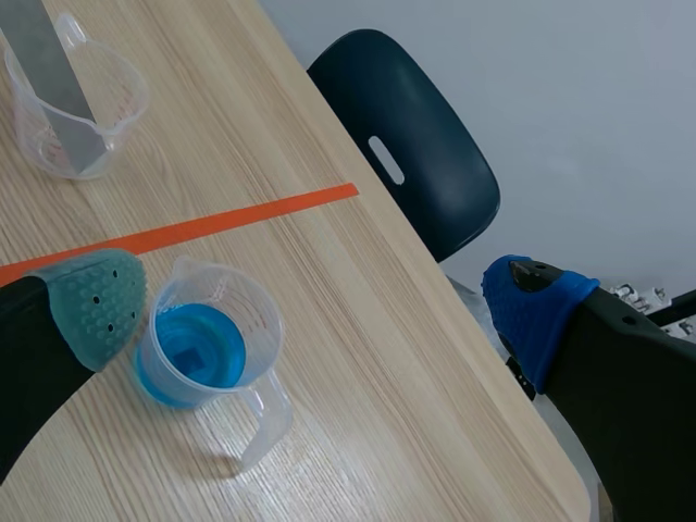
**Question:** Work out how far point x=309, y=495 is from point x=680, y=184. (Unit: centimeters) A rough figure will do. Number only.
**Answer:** 150

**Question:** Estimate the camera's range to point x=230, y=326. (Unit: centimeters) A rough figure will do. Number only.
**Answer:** 35

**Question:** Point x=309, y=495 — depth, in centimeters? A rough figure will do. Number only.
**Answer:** 35

